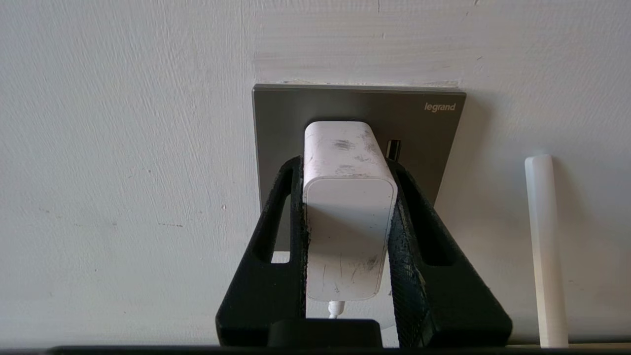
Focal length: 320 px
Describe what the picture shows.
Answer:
A black two-fingered gripper is positioned around a scuffed white power adapter at a dark grey socket plate on a pale wall, with a white stick-like object standing to the right.
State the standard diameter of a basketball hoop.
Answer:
18 inches (about 46 cm)
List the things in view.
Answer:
Power adapter, white cable, wall socket plate, black gripper, white stick-like object, wall
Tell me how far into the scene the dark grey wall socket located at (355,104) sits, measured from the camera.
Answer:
130 mm
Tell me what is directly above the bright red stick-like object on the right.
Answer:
The stick-like object is white, not red; only bare wall is directly above it.
